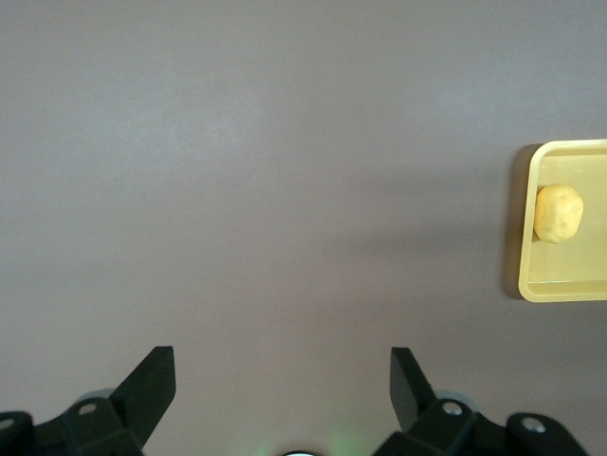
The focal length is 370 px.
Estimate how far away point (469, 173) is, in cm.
58.5
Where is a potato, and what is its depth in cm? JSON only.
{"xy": [559, 214], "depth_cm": 56.2}
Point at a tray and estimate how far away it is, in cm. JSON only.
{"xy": [569, 286], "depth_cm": 62.2}
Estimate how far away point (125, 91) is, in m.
0.559
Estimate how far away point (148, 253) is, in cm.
61.4
